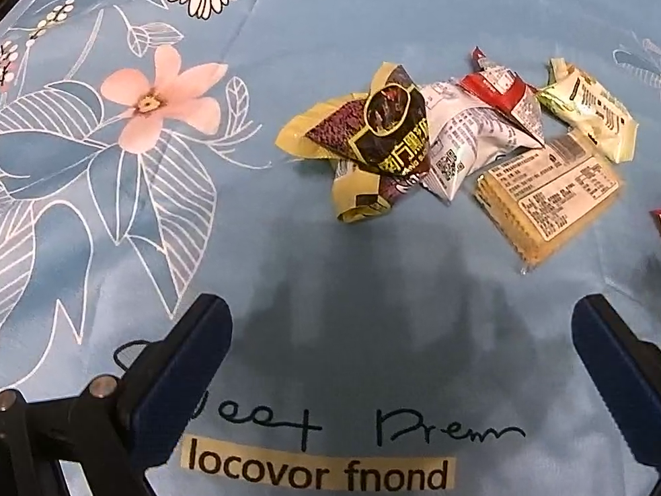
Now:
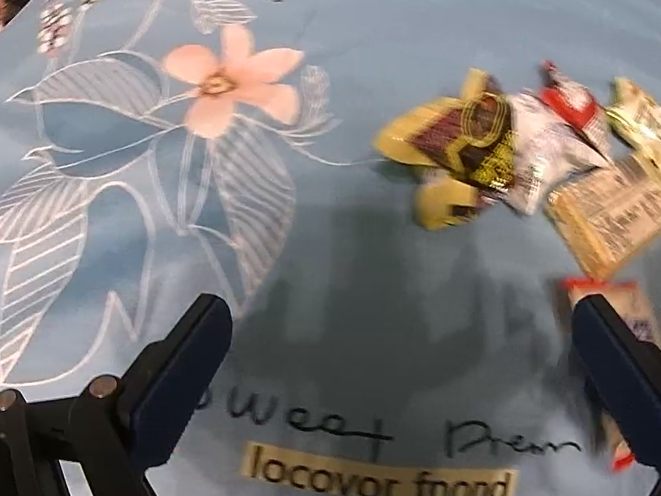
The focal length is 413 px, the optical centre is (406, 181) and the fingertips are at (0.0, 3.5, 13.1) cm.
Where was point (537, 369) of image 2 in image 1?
[472, 355]
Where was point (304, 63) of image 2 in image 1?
[229, 75]
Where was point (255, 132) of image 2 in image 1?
[182, 145]
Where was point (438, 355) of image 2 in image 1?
[364, 344]
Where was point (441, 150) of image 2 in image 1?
[343, 142]
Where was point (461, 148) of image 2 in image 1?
[358, 138]
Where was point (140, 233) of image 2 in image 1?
[81, 246]
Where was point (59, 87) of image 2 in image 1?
[10, 119]
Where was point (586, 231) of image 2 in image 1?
[515, 212]
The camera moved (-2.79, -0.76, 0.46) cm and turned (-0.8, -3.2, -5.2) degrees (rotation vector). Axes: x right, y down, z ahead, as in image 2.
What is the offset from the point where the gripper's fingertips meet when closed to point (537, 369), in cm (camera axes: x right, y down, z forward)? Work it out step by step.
Same point in image 1: (472, 355)
Lens distortion: too large to triangulate
Depth by eye ~ 16.6 cm
Right of the camera ~ 5.9 cm
Down from the camera ~ 8.5 cm
From the fingertips = (right, down, depth) - fingertips = (5.9, 8.5, 16.6) - (0.0, 3.5, 13.1) = (5.9, 5.0, 3.5) cm
Would closing now pinch that exact spot? no
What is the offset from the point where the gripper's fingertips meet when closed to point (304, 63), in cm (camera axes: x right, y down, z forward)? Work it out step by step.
Same point in image 1: (229, 75)
Lens distortion: too large to triangulate
Depth by eye ~ 22.1 cm
Right of the camera ~ -5.8 cm
Down from the camera ~ -6.6 cm
From the fingertips = (right, down, depth) - fingertips = (-5.8, -6.6, 22.1) - (0.0, 3.5, 13.1) = (-5.8, -10.1, 9.0) cm
Would closing now pinch that exact spot? no
